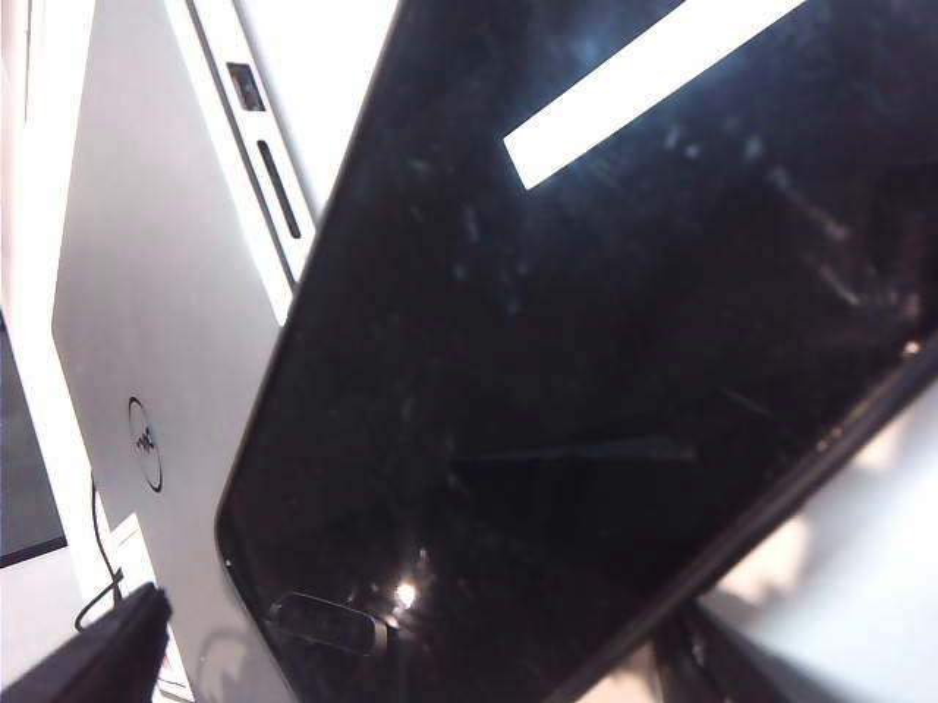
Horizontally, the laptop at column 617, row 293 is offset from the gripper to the right.
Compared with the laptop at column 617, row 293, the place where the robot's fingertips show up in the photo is lower.
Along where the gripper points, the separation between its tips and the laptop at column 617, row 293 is 8 millimetres.
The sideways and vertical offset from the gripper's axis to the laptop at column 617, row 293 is 25 millimetres right and 47 millimetres up.
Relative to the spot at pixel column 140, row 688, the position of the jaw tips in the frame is higher.
